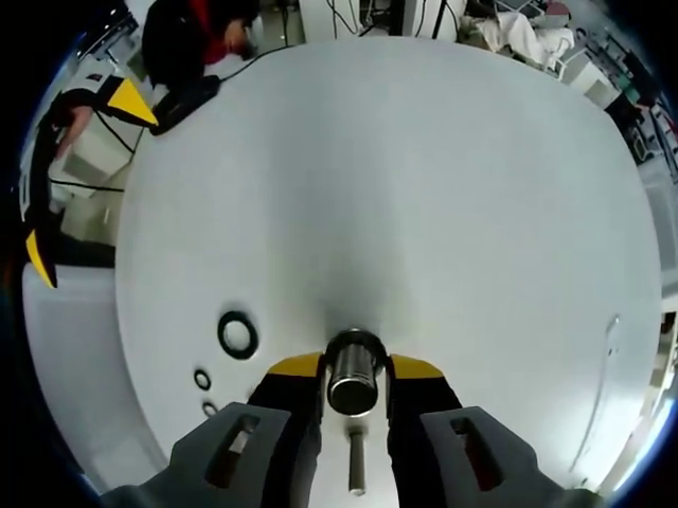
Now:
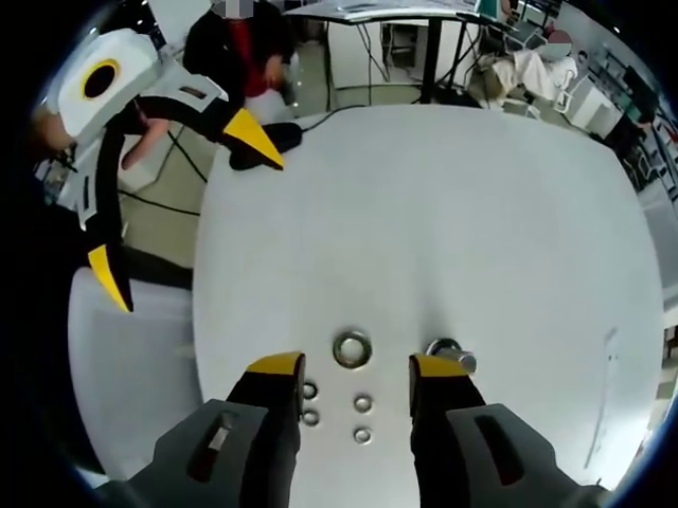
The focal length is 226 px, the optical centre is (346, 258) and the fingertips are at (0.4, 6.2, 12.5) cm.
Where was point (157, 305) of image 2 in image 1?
[88, 288]
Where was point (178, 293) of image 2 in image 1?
[105, 274]
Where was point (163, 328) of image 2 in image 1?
[97, 311]
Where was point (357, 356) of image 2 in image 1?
[243, 342]
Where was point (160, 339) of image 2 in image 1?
[96, 322]
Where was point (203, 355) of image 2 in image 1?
[129, 338]
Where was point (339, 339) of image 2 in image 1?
[222, 321]
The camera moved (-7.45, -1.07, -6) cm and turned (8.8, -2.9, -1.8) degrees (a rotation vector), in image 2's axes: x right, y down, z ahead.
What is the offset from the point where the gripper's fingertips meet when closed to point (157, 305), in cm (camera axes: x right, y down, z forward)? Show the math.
In image 1: (88, 288)
Lens distortion: too large to triangulate
Depth ≈ 19.0 cm
Right of the camera ≈ -22.0 cm
Down from the camera ≈ 5.5 cm
From the fingertips = (right, down, depth) − fingertips = (-22.0, 5.5, 19.0) − (0.4, 6.2, 12.5) = (-22.4, -0.7, 6.5) cm
Between the fingers? no
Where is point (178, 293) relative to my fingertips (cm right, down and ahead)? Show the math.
In image 1: (105, 274)
Lens distortion: too large to triangulate
Depth ≈ 21.4 cm
Right of the camera ≈ -20.1 cm
Down from the camera ≈ 4.2 cm
From the fingertips = (right, down, depth) − fingertips = (-20.1, 4.2, 21.4) − (0.4, 6.2, 12.5) = (-20.5, -2.0, 8.9) cm
Between the fingers? no
